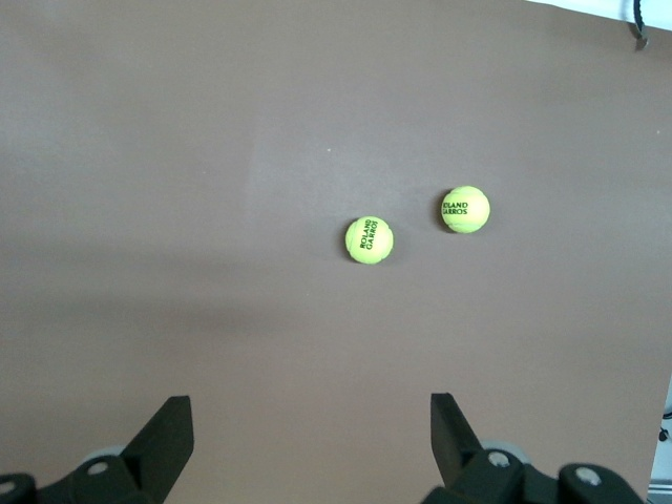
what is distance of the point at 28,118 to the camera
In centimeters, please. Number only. 54.7
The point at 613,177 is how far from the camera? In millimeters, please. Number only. 659
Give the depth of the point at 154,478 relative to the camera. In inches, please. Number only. 4.7
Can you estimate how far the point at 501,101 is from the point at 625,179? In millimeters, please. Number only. 250
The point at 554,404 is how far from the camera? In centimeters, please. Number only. 68.6
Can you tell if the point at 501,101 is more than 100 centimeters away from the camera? no
